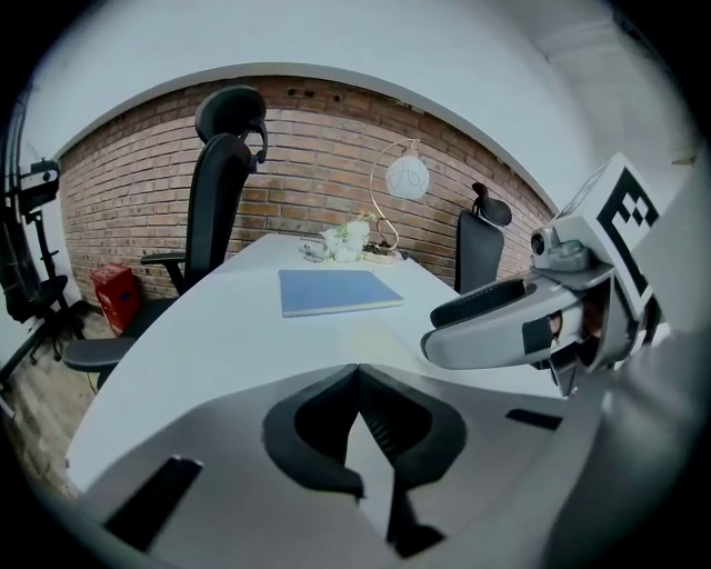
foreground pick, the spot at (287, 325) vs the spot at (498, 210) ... spot at (287, 325)
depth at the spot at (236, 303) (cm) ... 22.0
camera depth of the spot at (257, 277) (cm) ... 30.4
